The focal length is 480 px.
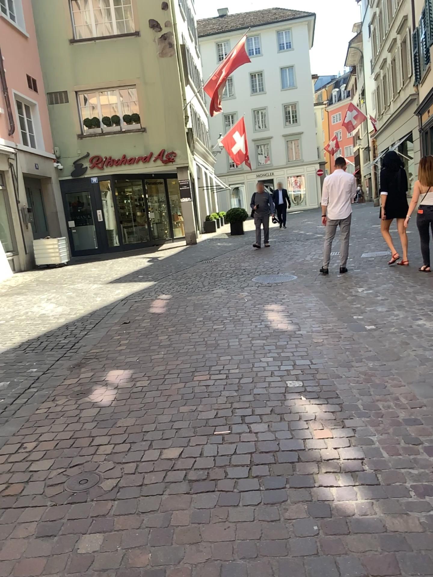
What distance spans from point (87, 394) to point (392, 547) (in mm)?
2379

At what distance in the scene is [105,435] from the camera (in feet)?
9.28

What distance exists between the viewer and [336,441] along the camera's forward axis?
2.49 m

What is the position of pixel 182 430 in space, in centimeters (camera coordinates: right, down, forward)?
(-20, 83, 278)

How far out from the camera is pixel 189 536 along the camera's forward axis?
1878mm

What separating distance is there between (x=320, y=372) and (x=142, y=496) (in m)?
1.75

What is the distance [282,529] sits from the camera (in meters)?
1.87

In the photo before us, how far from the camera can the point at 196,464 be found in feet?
7.85

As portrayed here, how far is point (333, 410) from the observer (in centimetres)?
286

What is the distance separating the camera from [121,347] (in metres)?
4.61

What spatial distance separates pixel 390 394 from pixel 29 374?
290 centimetres

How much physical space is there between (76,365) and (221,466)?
226 centimetres

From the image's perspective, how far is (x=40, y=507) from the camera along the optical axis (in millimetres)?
2193

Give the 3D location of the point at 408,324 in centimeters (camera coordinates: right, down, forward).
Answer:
(179, 35, 453)

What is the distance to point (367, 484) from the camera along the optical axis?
211 cm

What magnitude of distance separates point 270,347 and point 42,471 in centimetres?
220

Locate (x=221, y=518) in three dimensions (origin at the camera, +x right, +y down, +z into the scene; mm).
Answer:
(15, 942, 1964)
